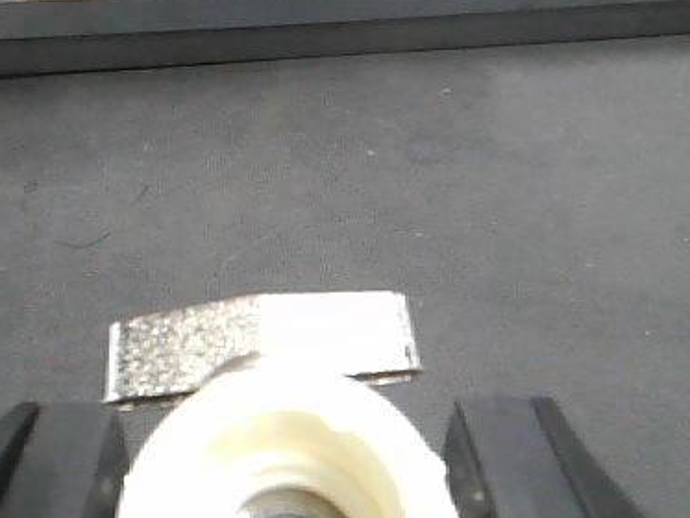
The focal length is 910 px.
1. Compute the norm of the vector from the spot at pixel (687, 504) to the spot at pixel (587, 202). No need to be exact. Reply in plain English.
About 0.28 m, straight-line.
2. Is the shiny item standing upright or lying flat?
Flat
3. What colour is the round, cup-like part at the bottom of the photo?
It is white to pale cream.
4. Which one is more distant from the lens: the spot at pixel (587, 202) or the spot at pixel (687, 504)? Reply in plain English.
Probably the spot at pixel (587, 202).
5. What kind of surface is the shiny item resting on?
A flat, dark grey surface
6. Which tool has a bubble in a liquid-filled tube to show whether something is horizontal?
A spirit level
